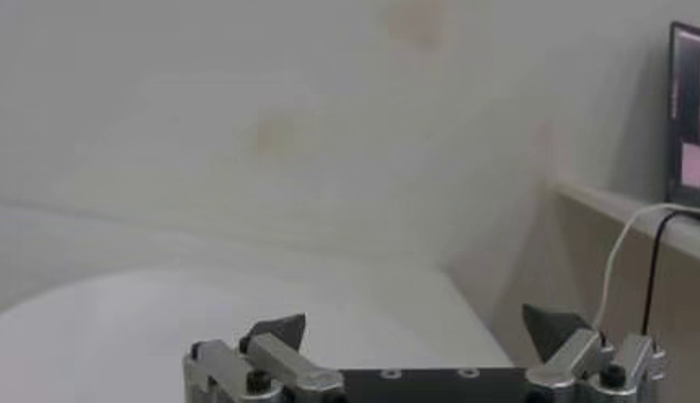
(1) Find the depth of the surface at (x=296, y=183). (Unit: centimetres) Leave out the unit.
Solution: 70.6
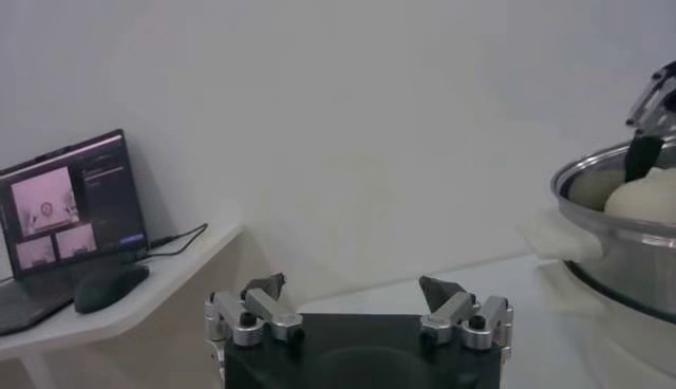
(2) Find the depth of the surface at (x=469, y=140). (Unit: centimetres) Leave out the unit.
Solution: 62.0
